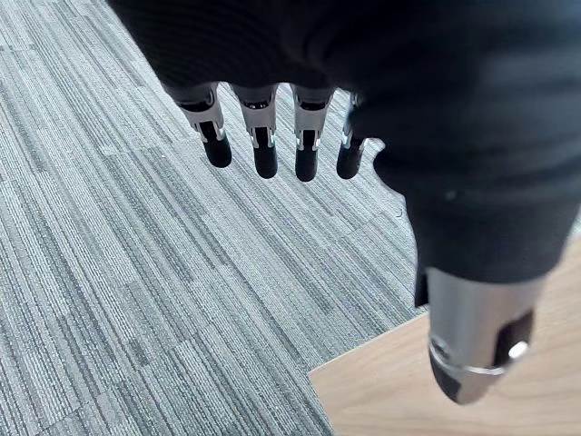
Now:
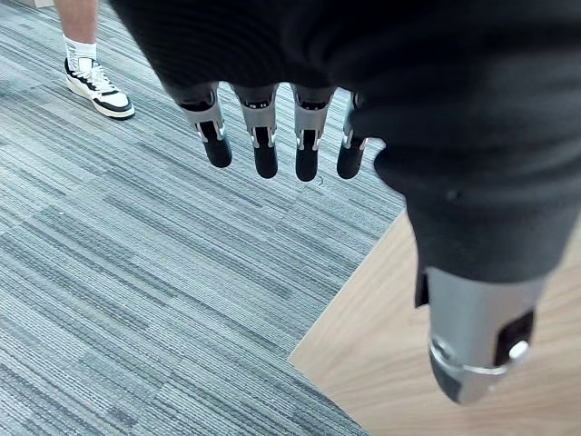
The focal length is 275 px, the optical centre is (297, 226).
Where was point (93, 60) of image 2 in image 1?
hidden
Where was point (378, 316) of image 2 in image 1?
hidden
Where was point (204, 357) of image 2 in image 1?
[228, 331]
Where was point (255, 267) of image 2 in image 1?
[306, 269]
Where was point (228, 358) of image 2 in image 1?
[250, 344]
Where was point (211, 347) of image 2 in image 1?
[238, 325]
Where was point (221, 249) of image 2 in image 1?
[280, 239]
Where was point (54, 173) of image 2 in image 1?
[171, 123]
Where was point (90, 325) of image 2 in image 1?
[148, 257]
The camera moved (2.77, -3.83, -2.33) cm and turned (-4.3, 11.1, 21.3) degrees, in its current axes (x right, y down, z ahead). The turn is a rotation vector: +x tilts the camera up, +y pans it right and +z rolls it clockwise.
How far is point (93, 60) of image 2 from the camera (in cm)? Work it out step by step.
Match in image 1: hidden, so can't triangulate
Estimated depth ≈ 86.8 cm
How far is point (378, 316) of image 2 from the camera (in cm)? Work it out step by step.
Match in image 1: hidden, so can't triangulate
Estimated depth ≈ 28.7 cm
